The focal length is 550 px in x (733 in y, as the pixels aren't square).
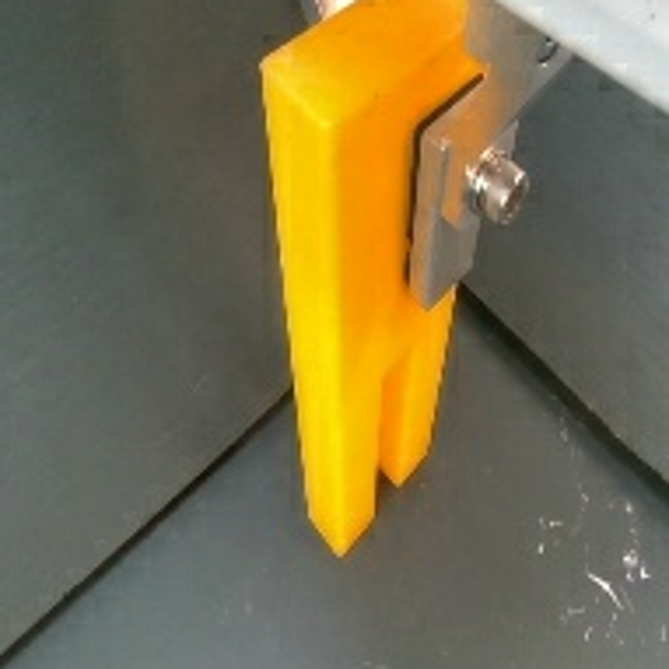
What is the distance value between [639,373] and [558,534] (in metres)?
0.060

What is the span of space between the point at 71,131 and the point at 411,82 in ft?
0.468

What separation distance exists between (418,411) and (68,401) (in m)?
0.128

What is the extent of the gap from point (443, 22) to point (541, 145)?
155 millimetres

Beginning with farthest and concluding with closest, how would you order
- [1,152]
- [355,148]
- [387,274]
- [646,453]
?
[646,453] > [1,152] > [387,274] > [355,148]

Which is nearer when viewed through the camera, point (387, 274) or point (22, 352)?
point (387, 274)

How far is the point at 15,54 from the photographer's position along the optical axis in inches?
7.50

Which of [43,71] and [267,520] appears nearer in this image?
[43,71]

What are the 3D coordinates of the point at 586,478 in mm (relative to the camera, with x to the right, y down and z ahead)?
(106, 45, 224)

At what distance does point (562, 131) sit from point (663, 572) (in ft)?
0.476

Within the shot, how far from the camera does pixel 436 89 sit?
4.45 inches

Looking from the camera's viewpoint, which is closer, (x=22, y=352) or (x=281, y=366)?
(x=22, y=352)

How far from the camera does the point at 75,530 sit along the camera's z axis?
0.203m

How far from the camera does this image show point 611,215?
8.92 inches

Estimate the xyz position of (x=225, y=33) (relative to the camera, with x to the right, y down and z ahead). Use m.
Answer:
(-0.043, -0.091, 0.223)

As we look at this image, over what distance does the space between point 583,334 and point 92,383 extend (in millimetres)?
197

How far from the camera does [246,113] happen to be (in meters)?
0.228

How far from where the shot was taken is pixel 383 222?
128 mm

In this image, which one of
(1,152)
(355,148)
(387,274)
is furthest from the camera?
(1,152)

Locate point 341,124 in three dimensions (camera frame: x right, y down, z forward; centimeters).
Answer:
(0.1, -2.9, 10.3)

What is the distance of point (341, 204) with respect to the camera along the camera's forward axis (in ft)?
0.377

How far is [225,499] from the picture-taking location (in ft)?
0.742

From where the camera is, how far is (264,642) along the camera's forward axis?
0.653 feet
